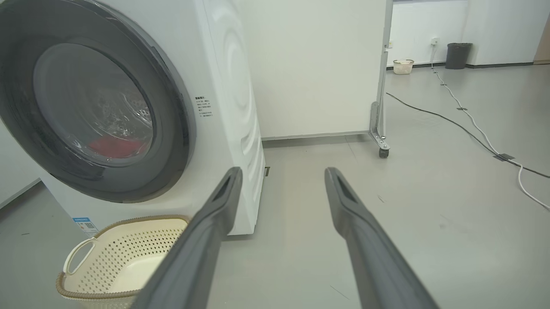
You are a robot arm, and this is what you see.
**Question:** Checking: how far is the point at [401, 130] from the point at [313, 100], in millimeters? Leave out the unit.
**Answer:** 621

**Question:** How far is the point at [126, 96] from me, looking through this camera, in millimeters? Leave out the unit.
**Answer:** 513

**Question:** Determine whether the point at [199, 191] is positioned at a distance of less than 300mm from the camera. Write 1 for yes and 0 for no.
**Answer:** 0

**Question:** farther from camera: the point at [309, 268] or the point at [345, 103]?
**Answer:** point at [345, 103]

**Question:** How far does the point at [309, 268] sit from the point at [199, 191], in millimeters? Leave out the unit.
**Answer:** 364

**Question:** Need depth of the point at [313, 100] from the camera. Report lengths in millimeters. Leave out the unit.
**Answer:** 1012

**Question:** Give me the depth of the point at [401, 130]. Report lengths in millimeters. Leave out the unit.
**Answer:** 1234

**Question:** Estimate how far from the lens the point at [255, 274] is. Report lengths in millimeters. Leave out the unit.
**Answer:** 570

